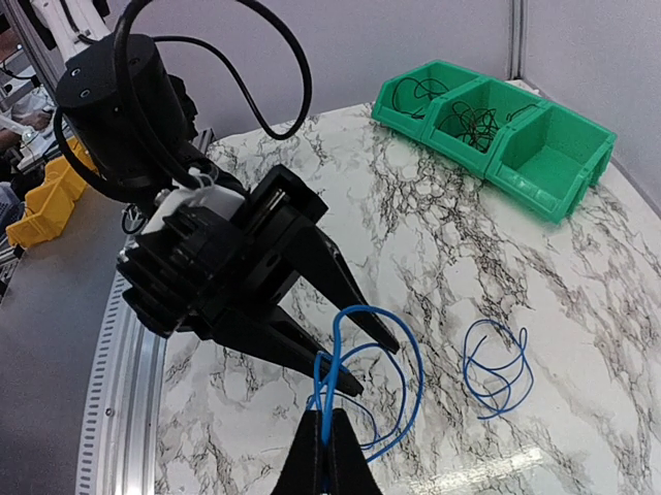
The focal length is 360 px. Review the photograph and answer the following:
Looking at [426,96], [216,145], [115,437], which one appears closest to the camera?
[115,437]

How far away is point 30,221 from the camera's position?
0.583 metres

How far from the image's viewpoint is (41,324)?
476mm

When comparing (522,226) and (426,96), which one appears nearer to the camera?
(522,226)

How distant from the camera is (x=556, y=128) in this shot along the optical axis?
1.477ft

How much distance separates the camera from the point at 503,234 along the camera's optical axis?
403mm

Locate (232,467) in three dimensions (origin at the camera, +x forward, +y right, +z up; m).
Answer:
(0.293, -0.087, -0.216)

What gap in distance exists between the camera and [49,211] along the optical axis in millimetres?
603

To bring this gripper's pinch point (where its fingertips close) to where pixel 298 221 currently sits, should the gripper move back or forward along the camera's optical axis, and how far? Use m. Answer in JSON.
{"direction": "forward", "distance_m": 0.069}

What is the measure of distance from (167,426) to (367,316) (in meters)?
0.299

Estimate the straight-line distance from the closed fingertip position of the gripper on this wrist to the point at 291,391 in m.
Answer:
0.263

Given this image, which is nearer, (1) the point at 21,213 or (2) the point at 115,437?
(2) the point at 115,437

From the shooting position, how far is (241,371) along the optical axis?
1.187 ft

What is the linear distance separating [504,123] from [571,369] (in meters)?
0.427

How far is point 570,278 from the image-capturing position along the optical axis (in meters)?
0.342

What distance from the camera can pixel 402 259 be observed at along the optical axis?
415 mm

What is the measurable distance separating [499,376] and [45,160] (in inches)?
58.88

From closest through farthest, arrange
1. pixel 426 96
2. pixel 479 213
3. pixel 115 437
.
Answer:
1. pixel 115 437
2. pixel 479 213
3. pixel 426 96

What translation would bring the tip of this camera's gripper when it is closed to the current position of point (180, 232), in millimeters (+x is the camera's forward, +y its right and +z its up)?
(0, -40, 55)

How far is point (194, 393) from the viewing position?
354 millimetres

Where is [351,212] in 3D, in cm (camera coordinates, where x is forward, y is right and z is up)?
(48.3, 4.0, 4.4)

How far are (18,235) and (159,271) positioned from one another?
83.0 centimetres

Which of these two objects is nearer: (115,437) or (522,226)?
(115,437)

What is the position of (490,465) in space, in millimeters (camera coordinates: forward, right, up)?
(246, 147, -193)

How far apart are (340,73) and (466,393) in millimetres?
642

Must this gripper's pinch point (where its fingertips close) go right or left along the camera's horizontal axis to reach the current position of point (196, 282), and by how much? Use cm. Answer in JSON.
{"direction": "left", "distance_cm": 3.5}

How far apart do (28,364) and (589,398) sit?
0.762 metres
